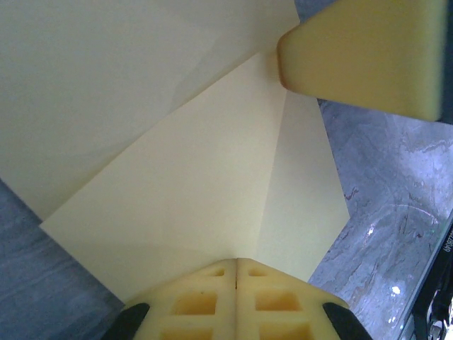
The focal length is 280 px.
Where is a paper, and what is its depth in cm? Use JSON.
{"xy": [175, 207], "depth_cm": 7.7}
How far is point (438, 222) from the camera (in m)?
0.263
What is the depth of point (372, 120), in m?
0.148
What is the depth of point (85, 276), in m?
0.065
